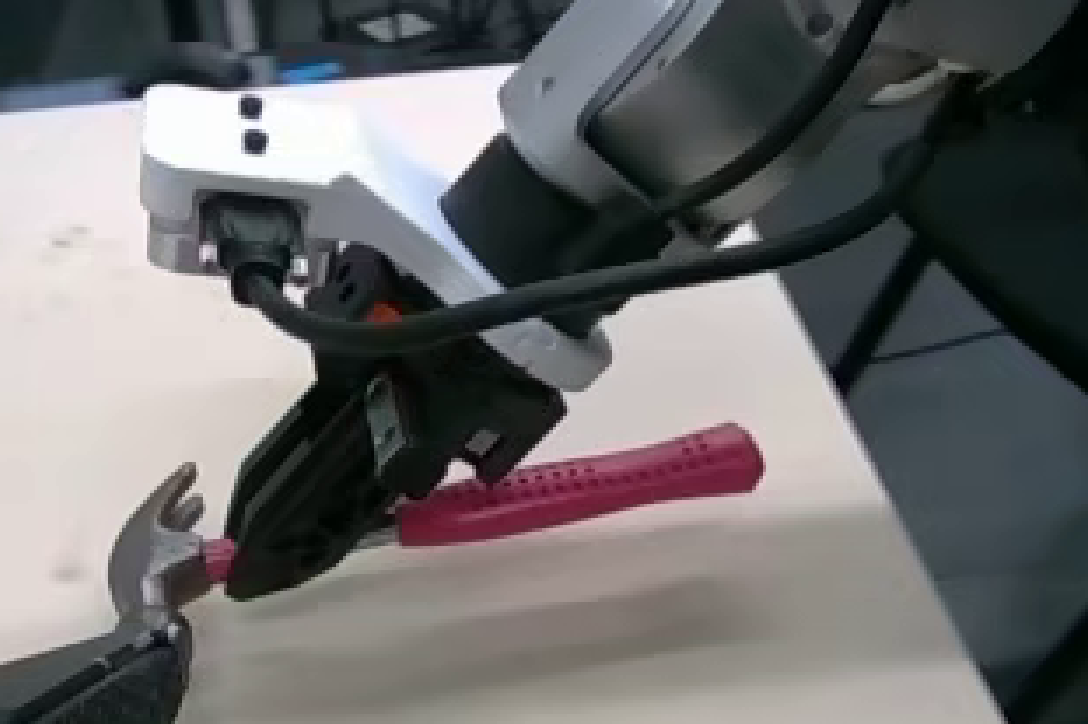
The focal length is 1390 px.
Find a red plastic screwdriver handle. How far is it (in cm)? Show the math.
Location: (718, 459)
Edge pixels: (401, 532), (756, 453)
Size in the image = sqrt((756 - 401)^2 + (532 - 453)^2) = 364 px
Real size ≈ 10.2 cm
Distance from the camera = focal length * real size / size in the image = 1390 * 10.2 / 364 = 39.0 cm
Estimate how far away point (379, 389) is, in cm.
32.8
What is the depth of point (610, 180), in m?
0.304
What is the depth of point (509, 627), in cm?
36.9
